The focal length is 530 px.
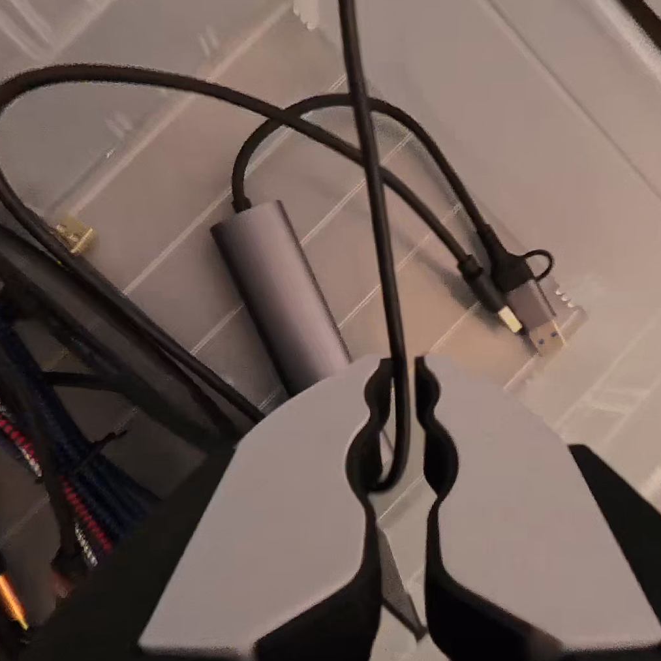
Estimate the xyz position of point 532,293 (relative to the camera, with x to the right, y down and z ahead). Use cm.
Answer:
(8.5, -1.4, 21.2)

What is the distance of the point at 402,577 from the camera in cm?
20.3

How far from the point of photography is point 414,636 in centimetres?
13.9

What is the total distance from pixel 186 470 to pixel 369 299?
0.102m

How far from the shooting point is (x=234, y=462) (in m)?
0.095

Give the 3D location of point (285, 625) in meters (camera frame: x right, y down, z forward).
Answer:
(-0.005, 0.037, 0.064)

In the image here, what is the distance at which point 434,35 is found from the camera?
0.181m

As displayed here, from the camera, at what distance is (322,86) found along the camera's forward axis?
229mm

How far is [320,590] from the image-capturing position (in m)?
0.068

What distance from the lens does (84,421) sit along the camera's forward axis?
22.1 cm

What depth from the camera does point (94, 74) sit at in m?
0.184

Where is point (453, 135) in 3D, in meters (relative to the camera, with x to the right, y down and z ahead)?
(0.050, -0.075, 0.213)

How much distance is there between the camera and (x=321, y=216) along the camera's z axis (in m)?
0.226
